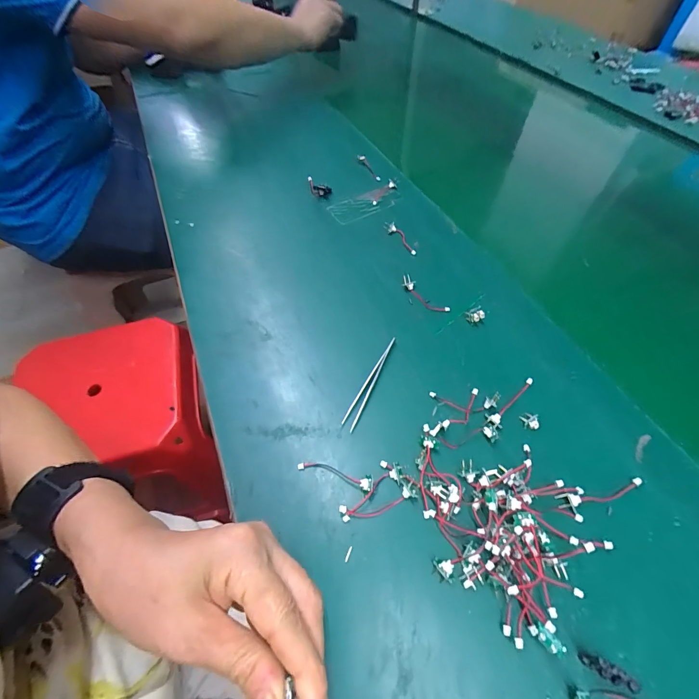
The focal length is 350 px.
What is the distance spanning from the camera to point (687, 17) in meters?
1.618

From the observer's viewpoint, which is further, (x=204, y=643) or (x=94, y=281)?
(x=94, y=281)

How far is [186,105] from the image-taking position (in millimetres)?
814

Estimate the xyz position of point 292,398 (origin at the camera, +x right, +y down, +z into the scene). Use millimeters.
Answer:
(-51, 44, 317)

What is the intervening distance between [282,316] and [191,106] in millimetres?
768

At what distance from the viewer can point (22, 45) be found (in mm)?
733

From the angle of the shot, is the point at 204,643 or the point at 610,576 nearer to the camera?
the point at 204,643

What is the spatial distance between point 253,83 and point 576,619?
0.987 m

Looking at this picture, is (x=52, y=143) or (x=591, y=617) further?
(x=52, y=143)

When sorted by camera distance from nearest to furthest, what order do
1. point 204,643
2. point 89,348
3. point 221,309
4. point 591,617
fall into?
1. point 204,643
2. point 591,617
3. point 221,309
4. point 89,348

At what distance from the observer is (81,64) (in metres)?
0.982

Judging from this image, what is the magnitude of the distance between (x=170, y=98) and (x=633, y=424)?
3.462ft

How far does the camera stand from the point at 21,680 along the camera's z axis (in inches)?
8.43

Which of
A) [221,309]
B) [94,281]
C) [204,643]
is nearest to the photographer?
[204,643]

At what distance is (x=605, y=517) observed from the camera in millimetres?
258

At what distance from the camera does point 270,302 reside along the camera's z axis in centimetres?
39.1

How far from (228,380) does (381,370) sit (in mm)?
144

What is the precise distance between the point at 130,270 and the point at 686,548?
107.0 cm

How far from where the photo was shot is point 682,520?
259 millimetres

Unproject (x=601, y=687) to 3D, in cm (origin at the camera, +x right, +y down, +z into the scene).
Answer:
(14.7, 19.8, 20.6)

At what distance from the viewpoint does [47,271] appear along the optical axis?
6.537ft

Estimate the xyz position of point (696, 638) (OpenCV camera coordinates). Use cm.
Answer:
(21.7, 18.1, 22.0)

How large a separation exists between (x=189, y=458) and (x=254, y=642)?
0.506 m
